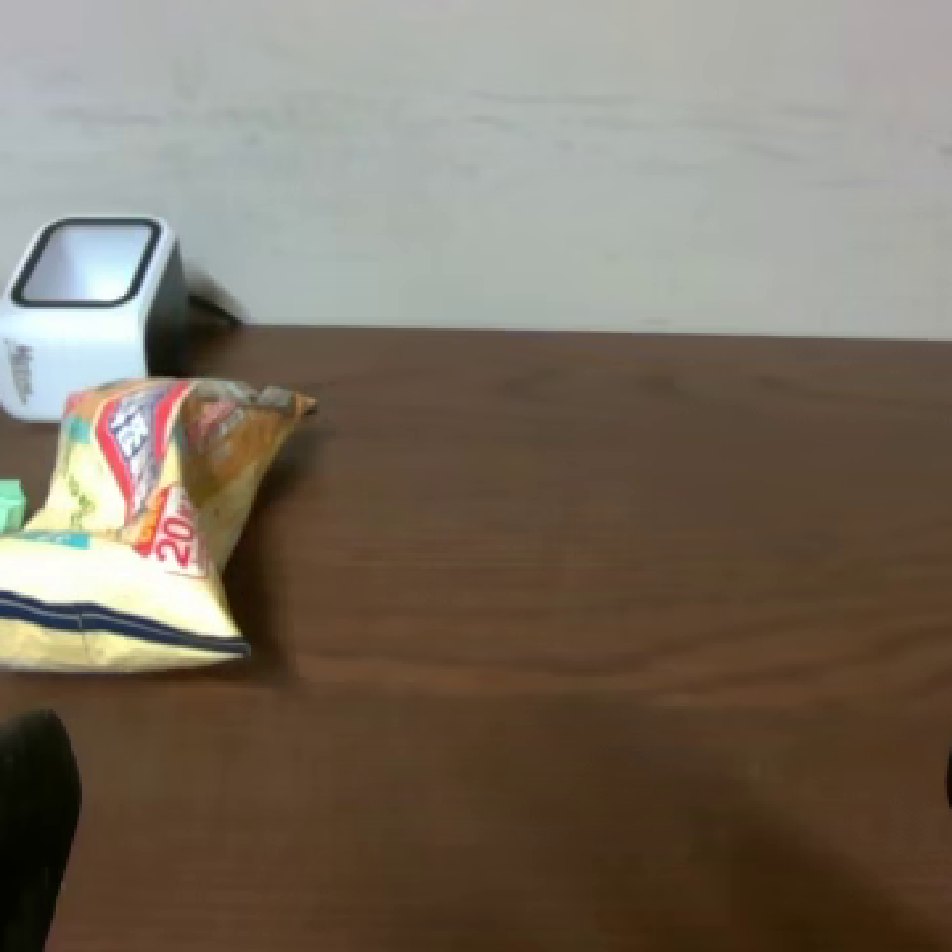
(1) Determine whether the chip bag at (85,593) is within 100 millimetres of the end-effector fingertips. Reply YES or NO.
Solution: NO
